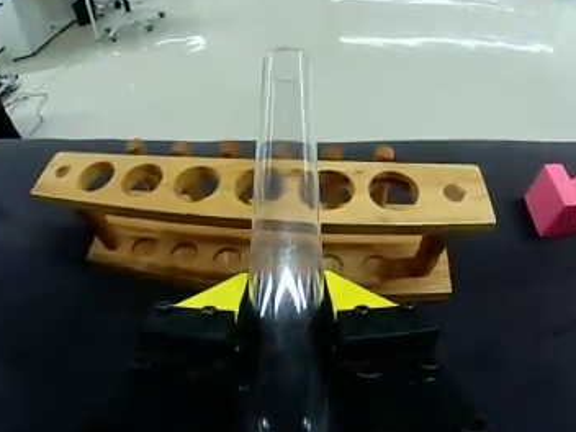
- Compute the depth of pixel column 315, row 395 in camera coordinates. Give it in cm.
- 9.5 centimetres
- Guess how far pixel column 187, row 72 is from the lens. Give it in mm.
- 1905 millimetres
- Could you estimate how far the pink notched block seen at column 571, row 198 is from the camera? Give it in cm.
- 18.3 centimetres
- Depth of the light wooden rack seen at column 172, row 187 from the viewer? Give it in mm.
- 155 millimetres
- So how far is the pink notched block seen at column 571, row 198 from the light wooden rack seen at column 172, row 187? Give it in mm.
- 254 millimetres
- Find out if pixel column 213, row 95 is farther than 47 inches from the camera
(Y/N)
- Y
